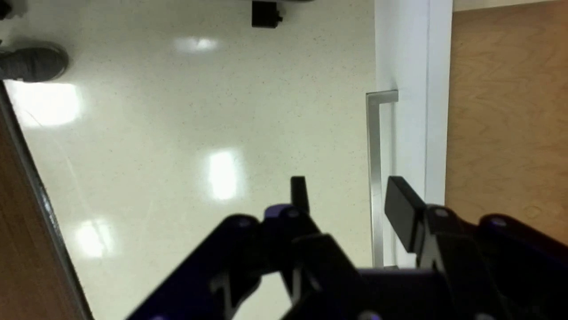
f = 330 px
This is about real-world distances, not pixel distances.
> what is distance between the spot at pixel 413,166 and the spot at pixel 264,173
The direct distance between the spot at pixel 413,166 and the spot at pixel 264,173 works out to 810 mm.
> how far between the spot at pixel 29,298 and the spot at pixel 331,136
The estimated distance from the spot at pixel 331,136 to the spot at pixel 29,298 is 1256 mm.
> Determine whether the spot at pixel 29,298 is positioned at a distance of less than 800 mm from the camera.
Nope
